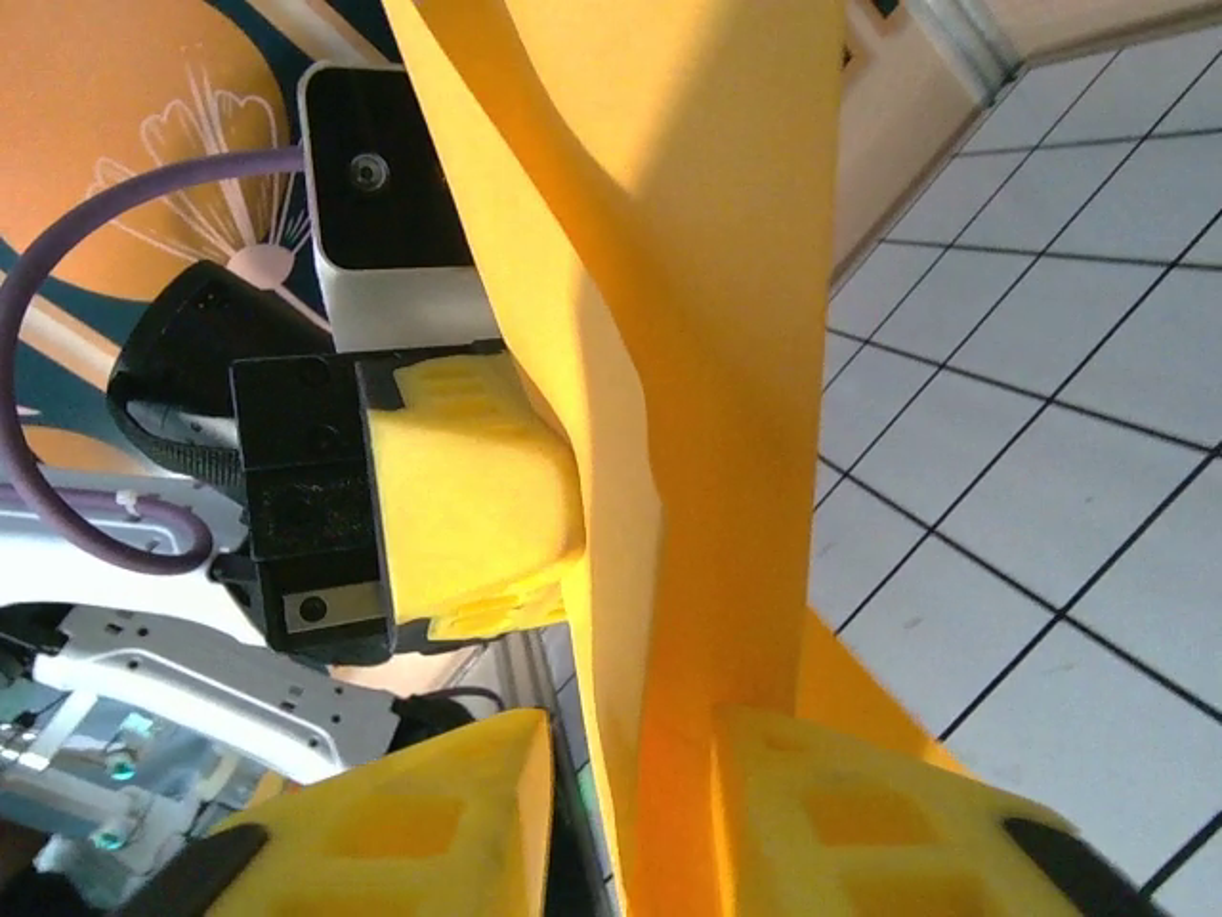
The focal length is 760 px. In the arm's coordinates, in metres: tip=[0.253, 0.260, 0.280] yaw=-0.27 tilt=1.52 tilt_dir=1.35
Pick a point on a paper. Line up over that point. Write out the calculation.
Paper: at (707, 383)
Spot straight below the gripper: (627, 745)
Offset right in the picture ≈ 0.037 m
Offset up in the picture ≈ 0.010 m
Picture right, in the arm's axes = (cos(yaw), sin(yaw)) = (cos(-0.27), sin(-0.27)) = (0.964, -0.267)
Picture up, in the arm's axes = (-sin(yaw), cos(yaw)) = (0.267, 0.964)
Move = offset right × picture right + offset up × picture up = 0.037 × (0.964, -0.267) + 0.010 × (0.267, 0.964) = (0.038, 0.000) m
Goal = tip + move = (0.253, 0.260) + (0.038, 0.000) = (0.291, 0.260) m
Length of the move = √(0.038² + 0.000²) = 0.038 m
Lined up to begin with (within 0.02 m)? 0.038 ≥ 0.02, so no
